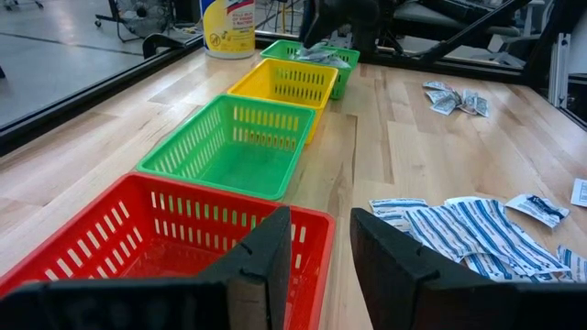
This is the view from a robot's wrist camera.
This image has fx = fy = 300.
**Give the 3D distance separating the point at (135,205) and the red basket near (138,228). I need it in millimetres.**
21 mm

**Find the distance between the point at (124,230) and the point at (107,31).
A. 3774 mm B. 6057 mm**
A

**Tell me if the red basket near (138,228) is beyond 400 mm from the camera.
A. Yes B. No**
B

